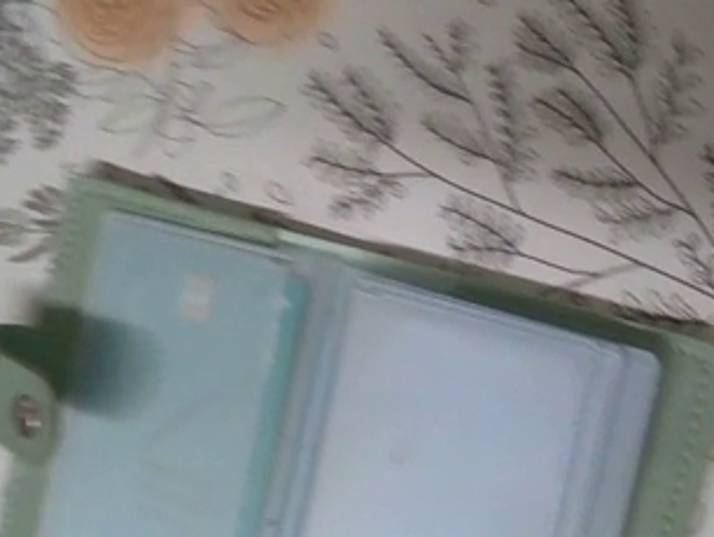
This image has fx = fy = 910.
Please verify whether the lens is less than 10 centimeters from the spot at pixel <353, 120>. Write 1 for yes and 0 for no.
0
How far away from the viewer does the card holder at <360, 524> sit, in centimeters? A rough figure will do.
20 centimeters.
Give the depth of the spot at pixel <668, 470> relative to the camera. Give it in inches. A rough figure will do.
7 inches.
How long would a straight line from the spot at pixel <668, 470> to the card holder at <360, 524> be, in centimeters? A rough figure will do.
7 centimeters.
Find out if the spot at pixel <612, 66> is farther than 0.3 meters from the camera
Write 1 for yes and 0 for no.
0
